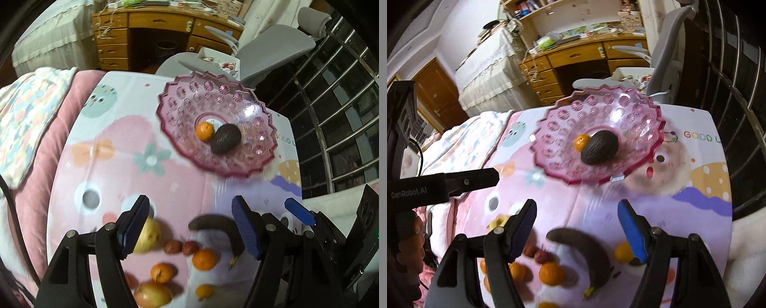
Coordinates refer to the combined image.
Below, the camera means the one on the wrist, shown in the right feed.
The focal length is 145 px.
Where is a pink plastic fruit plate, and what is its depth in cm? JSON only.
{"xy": [552, 142], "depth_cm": 31.7}
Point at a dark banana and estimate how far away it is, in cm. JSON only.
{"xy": [584, 249], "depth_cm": 18.8}
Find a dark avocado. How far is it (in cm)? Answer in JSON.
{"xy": [599, 147], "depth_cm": 25.0}
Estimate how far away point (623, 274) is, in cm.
16.8
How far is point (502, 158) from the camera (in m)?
0.41
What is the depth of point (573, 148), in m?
0.33
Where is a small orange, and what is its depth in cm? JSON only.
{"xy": [581, 142], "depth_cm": 29.0}
